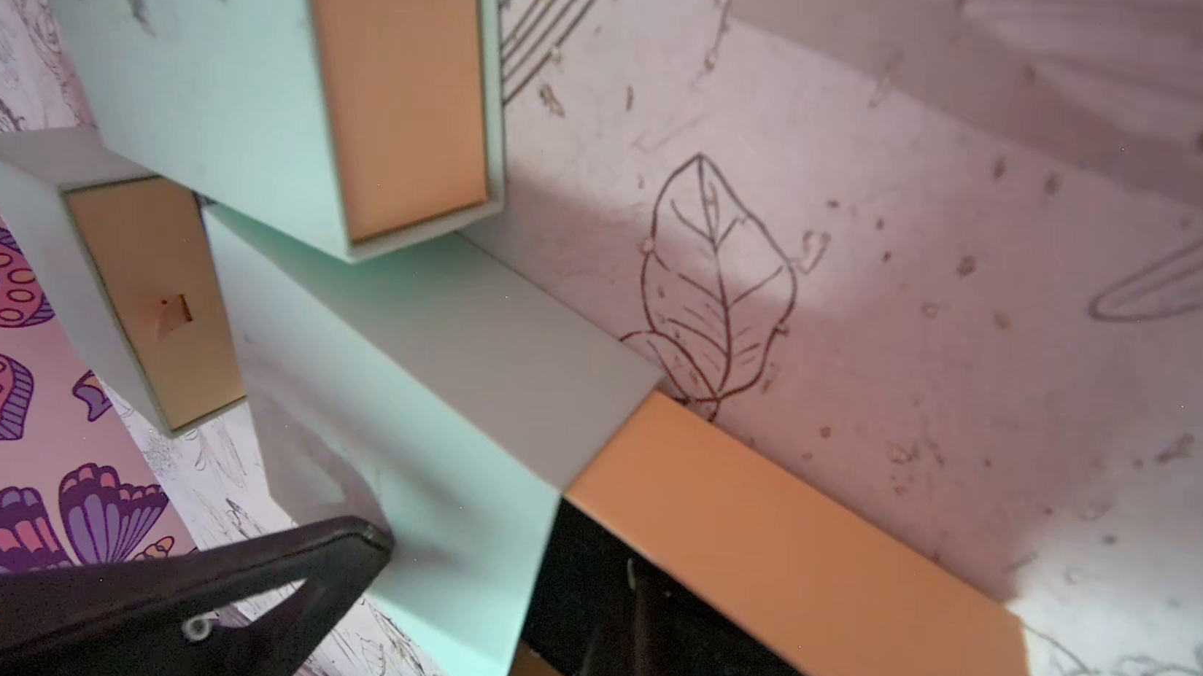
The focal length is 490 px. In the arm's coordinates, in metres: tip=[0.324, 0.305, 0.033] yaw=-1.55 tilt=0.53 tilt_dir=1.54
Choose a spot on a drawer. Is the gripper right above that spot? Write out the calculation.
Drawer: at (283, 36)
Where the gripper would land: (689, 521)
Error right in the image ≈ -0.047 m
Error up in the image ≈ 0.091 m
Image right, in the arm's axes = (cos(yaw), sin(yaw)) = (cos(-1.55), sin(-1.55)) = (0.021, -1.000)
Image up, in the arm's axes = (-sin(yaw), cos(yaw)) = (1.000, 0.021)
Move = error right * image right + error up * image up = -0.047 * (0.021, -1.000) + 0.091 * (1.000, 0.021) = (0.090, 0.049) m
Target = tip + move = (0.324, 0.305) + (0.090, 0.049) = (0.414, 0.354) m
Distance to move = sqrt(0.090^2 + 0.049^2) = 0.102 m
Lined up (within 0.02 m)? 0.102 >= 0.02, so no
